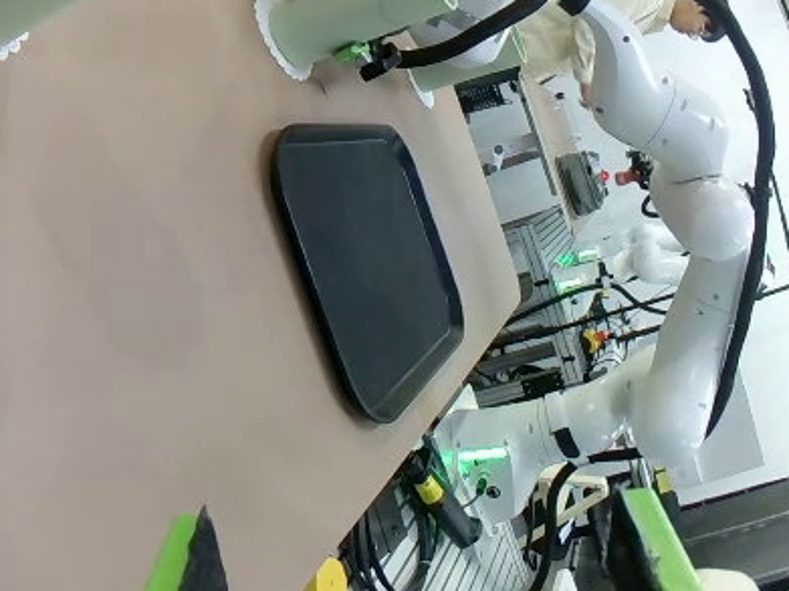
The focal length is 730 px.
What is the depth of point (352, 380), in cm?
58.0
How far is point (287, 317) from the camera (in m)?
0.536
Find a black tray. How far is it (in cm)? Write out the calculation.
Location: (348, 186)
Edges: (325, 125), (417, 392)
Size in the image = √((417 − 325)² + (392 − 125)²) = 282 px
Real size ≈ 28.0 cm
Distance from the camera = focal length × real size ÷ size in the image = 730 × 28.0 ÷ 282 = 72.5 cm
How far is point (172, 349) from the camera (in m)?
0.395
